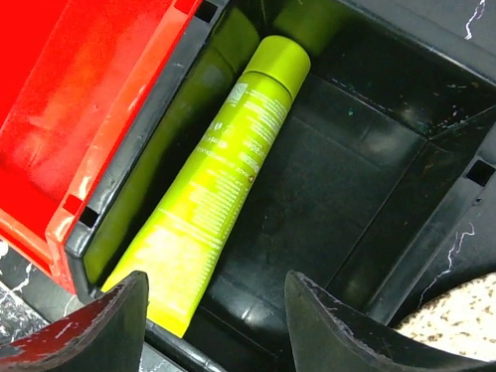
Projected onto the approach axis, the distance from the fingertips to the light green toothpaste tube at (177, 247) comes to 0.032 m.
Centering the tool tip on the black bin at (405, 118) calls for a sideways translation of 0.094 m to the right.
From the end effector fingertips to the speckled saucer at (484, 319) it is 0.147 m.
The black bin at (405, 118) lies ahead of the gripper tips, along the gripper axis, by 0.088 m.
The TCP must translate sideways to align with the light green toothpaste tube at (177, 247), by 0.019 m to the left.
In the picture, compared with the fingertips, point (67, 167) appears higher.
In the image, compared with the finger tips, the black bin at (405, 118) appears higher.
